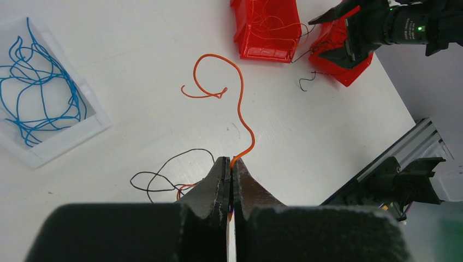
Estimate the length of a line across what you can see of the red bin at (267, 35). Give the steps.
Actual size ≈ 13.0 cm
Opposite edges: (236, 31), (301, 31)
Size in the image = 301 − 236 = 65 px
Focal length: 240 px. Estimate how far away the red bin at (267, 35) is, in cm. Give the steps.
Depth = focal length × actual size ÷ size in the image = 240 × 13.0 ÷ 65 = 48.0 cm
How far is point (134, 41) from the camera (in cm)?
44.3
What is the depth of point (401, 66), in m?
0.668
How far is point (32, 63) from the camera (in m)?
0.373
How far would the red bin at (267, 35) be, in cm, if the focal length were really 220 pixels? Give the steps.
Depth = focal length × actual size ÷ size in the image = 220 × 13.0 ÷ 65 = 44.0 cm
